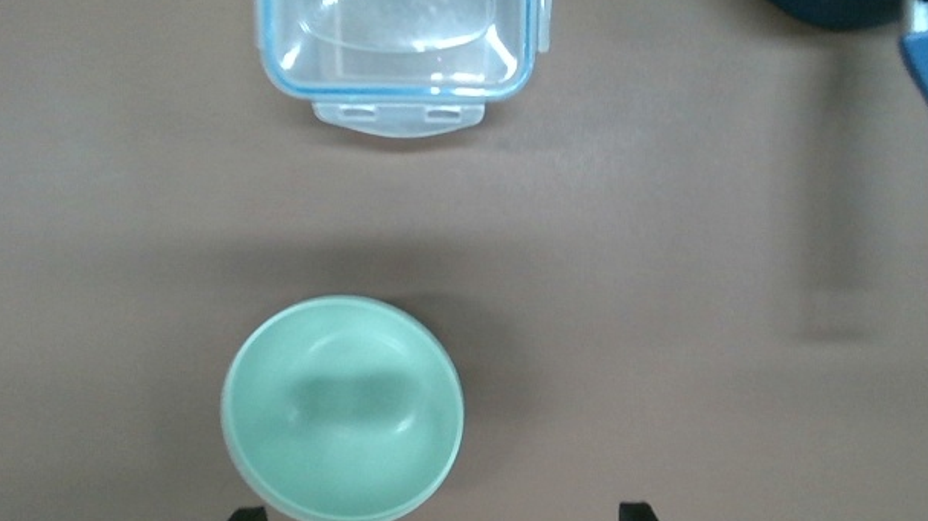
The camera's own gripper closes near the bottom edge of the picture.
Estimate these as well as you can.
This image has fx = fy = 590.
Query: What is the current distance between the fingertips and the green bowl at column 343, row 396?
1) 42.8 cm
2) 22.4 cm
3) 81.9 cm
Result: 2)
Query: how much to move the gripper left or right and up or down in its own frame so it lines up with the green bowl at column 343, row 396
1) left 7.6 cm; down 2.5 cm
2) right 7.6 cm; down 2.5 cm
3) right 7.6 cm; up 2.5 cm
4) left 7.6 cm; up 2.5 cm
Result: 1)
